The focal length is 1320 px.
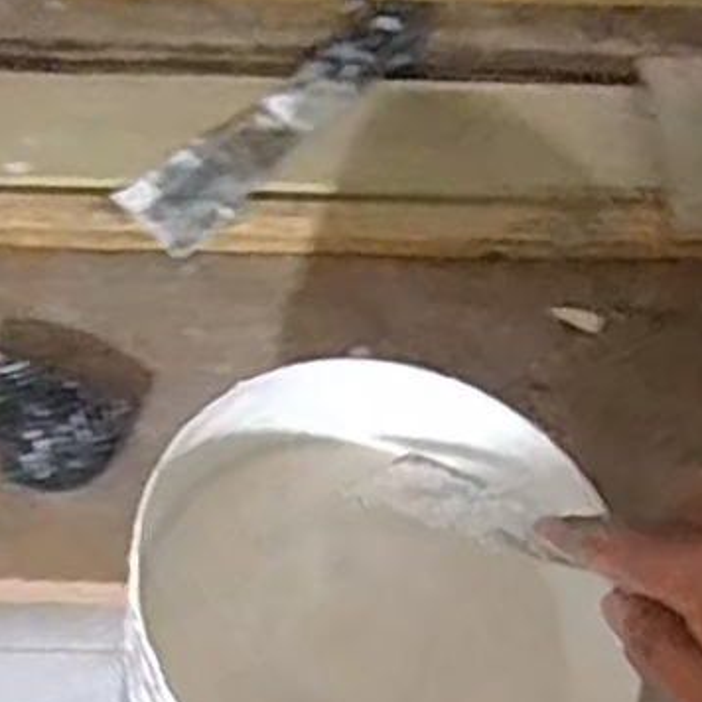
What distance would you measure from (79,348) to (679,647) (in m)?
0.347

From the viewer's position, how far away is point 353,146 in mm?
681

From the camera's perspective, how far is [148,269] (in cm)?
65.8

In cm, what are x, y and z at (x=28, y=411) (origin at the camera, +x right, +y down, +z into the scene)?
(-14.9, 2.8, 60.1)

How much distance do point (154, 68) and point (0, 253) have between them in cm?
14.4

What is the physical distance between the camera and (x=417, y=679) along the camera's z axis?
19.18 inches

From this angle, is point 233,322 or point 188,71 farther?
point 188,71

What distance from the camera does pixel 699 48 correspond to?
0.738 metres

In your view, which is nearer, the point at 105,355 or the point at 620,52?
the point at 105,355

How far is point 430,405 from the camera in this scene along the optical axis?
1.640 feet

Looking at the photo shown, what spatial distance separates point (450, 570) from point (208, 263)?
231 millimetres

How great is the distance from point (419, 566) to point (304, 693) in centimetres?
6.7

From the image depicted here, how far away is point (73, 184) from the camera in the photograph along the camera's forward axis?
671 millimetres

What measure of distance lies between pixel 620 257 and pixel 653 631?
306mm

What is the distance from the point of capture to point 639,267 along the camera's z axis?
2.242 ft

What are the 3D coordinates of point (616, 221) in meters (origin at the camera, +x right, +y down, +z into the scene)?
(0.134, -0.065, 0.678)

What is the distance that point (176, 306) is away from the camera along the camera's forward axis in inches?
25.67

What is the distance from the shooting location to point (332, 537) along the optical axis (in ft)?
1.659

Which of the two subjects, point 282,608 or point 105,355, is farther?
point 105,355

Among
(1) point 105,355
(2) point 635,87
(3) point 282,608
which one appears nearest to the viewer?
(3) point 282,608

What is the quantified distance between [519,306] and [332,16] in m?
0.199

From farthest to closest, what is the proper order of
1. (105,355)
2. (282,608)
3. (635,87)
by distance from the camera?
1. (635,87)
2. (105,355)
3. (282,608)

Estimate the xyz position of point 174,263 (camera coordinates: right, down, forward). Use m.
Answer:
(-0.088, -0.044, 0.658)
